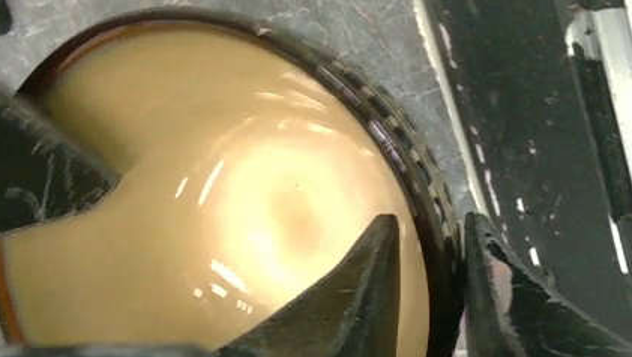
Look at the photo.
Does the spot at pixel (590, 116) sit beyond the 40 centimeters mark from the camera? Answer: nope
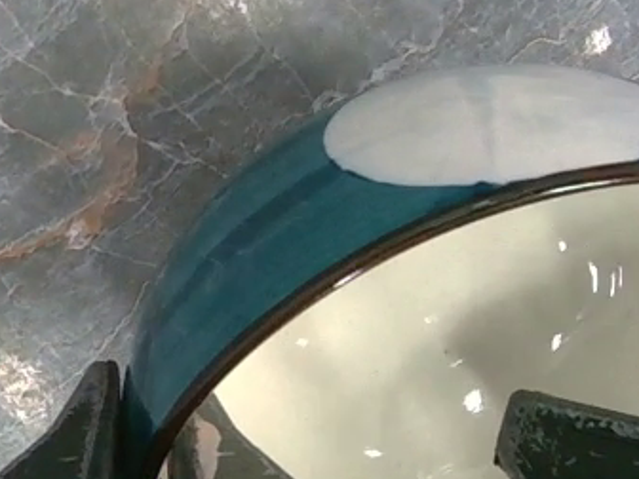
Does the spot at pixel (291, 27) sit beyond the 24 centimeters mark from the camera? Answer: nope
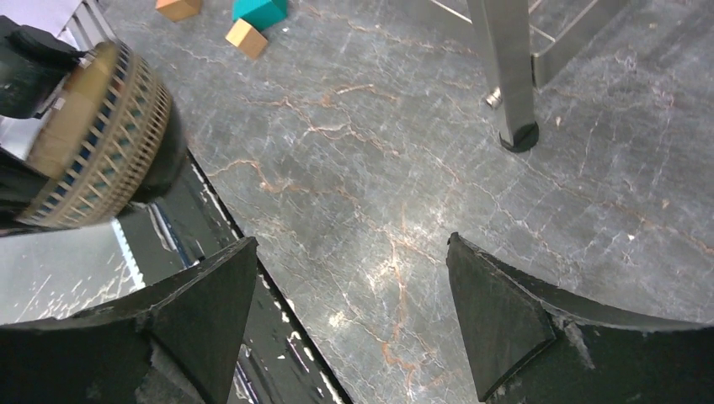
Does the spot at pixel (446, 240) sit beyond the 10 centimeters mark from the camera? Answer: yep
